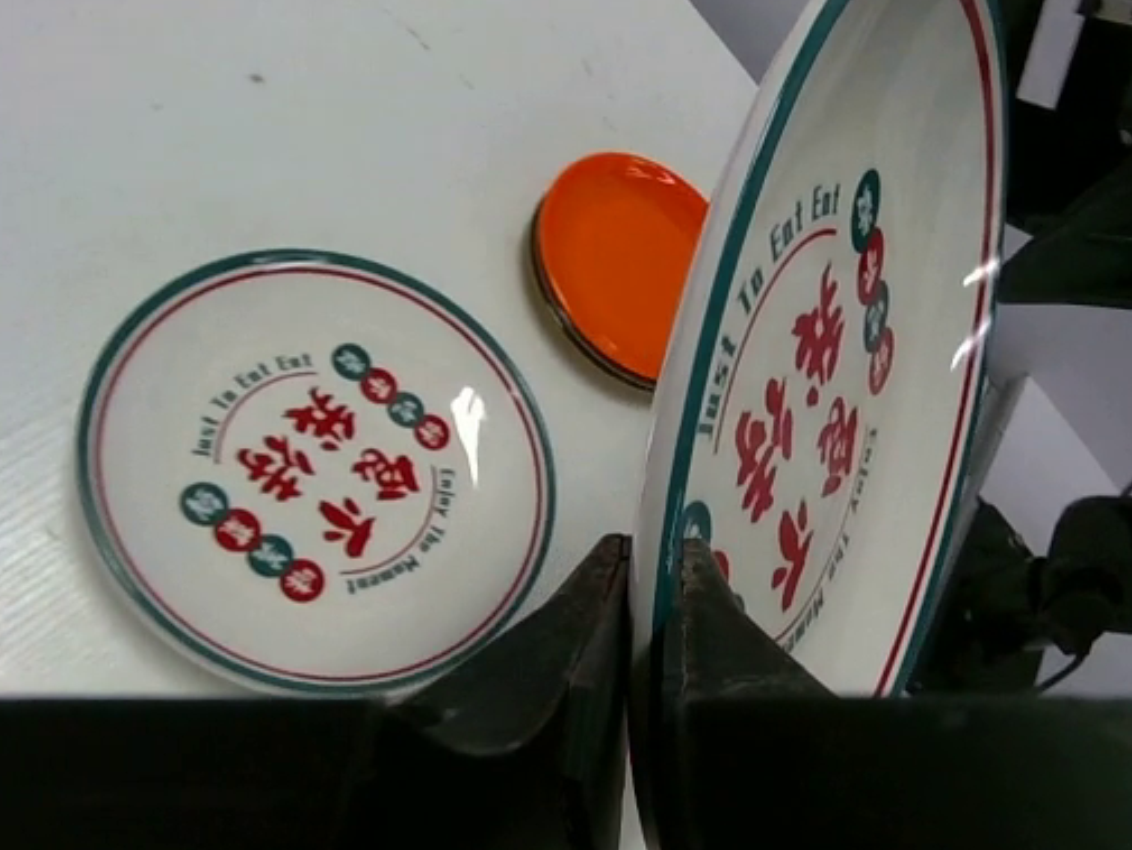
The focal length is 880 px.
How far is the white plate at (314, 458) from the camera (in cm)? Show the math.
True size ≈ 19.8 cm
Opposite edges: (79, 472), (552, 472)
Size in pixels = 552 - 79 = 473 px
Distance = focal length * true size / size in pixels = 880 * 19.8 / 473 = 36.8 cm
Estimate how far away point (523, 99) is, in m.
0.554
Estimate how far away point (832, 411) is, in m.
0.212
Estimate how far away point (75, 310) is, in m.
0.355
